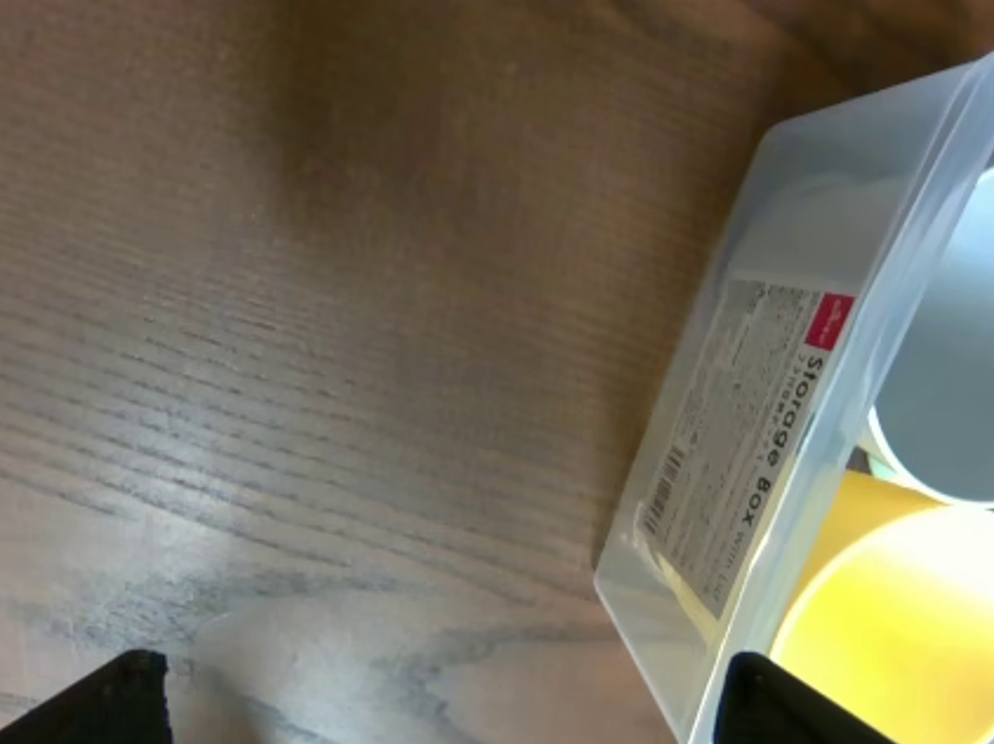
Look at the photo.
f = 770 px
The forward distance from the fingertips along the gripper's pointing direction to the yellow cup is 8.8 centimetres.
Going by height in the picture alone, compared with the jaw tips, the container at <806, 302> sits higher.
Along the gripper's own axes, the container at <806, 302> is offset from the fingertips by 8.7 centimetres right, 1.9 centimetres up and 10.0 centimetres forward.
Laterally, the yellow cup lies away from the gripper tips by 13.0 centimetres right.
